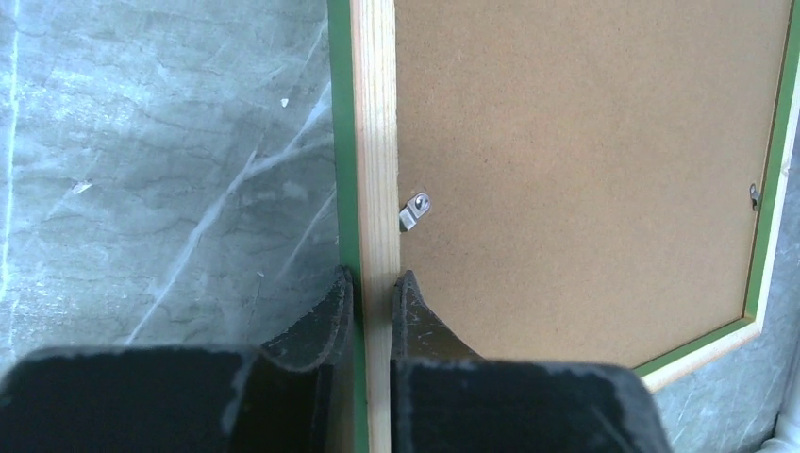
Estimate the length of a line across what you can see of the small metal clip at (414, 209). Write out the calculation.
True size ≈ 1.5 cm
Opposite edges: (400, 226), (427, 195)
Apparent size = √((427 − 400)² + (226 − 195)²) = 41 px
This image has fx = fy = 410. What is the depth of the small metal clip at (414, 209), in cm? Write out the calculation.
Distance = focal length × true size / apparent size = 410 × 1.5 / 41 = 15.0 cm
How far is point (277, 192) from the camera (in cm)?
13.7
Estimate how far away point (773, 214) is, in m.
0.297
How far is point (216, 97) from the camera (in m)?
0.123
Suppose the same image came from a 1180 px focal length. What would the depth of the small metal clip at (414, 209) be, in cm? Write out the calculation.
Distance = focal length × true size / apparent size = 1180 × 1.5 / 41 = 43.2 cm
